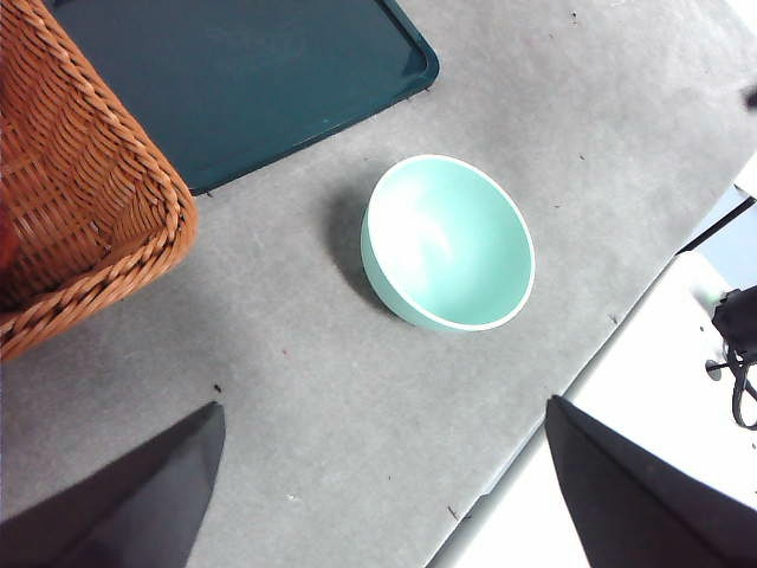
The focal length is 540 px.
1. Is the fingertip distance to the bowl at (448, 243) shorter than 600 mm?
yes
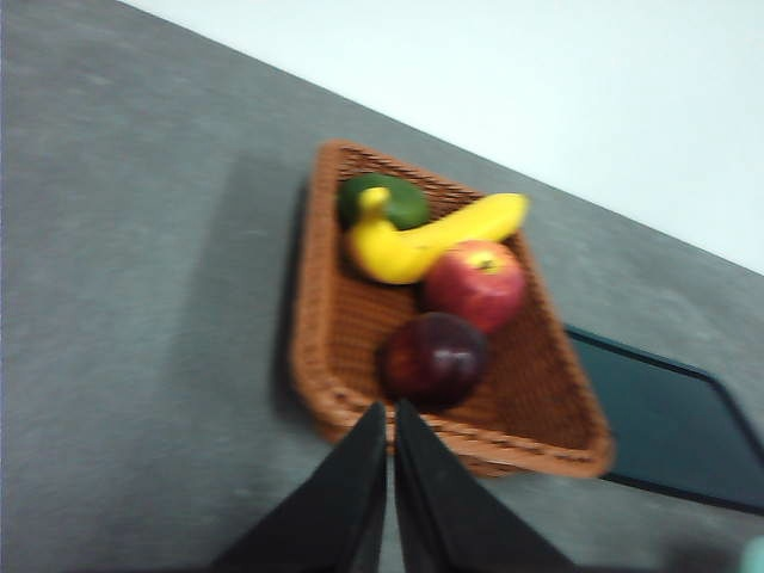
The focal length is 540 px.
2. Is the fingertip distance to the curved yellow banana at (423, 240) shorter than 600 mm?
yes
